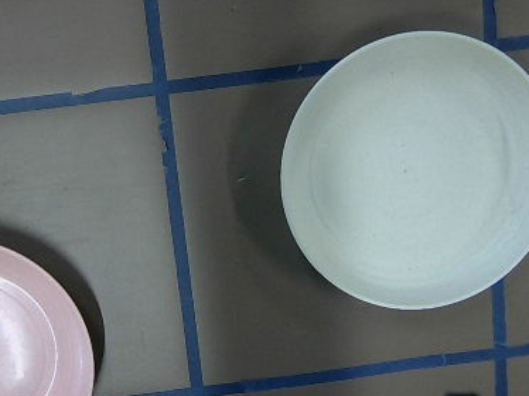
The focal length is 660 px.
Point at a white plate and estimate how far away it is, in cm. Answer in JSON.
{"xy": [419, 173], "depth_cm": 48.9}
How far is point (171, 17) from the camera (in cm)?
47.1
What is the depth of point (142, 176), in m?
0.490
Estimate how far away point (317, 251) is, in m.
0.484
